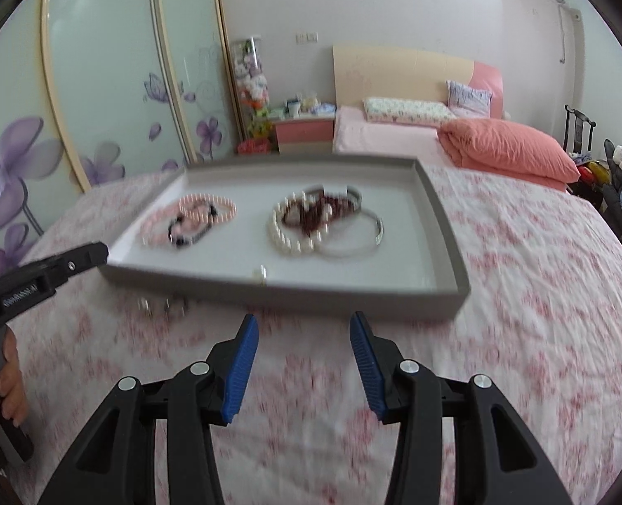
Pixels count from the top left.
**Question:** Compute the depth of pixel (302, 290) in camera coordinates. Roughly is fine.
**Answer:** Approx. 0.15 metres

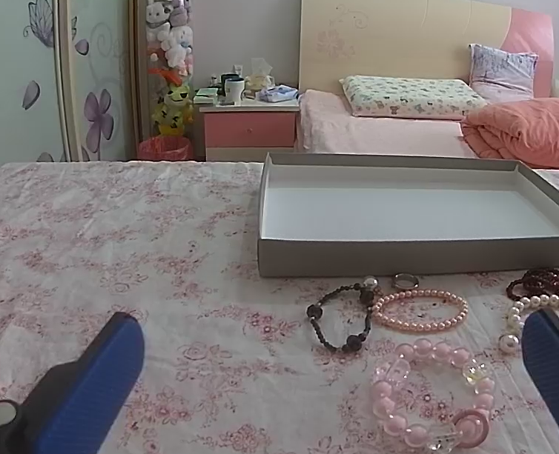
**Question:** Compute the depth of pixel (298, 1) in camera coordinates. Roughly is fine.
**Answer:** Approx. 2.17 metres

